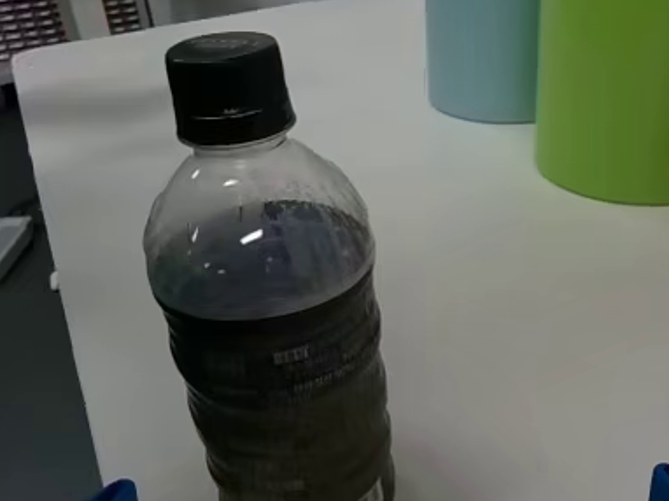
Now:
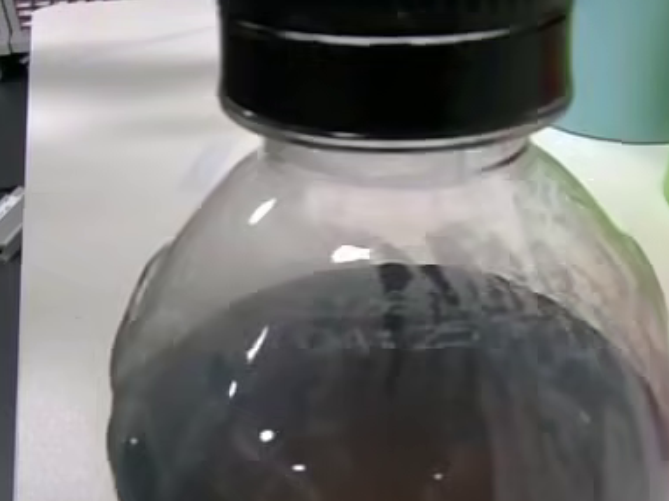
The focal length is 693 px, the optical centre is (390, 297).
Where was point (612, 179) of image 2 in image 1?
[494, 154]
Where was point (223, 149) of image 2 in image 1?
hidden
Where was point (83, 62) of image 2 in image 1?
[62, 100]
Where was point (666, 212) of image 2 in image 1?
[532, 175]
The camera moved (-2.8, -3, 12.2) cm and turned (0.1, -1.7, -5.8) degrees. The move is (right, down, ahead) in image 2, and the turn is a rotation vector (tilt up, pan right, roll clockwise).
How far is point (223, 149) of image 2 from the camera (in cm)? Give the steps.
In image 1: hidden, so can't triangulate
Depth ≈ 45.5 cm
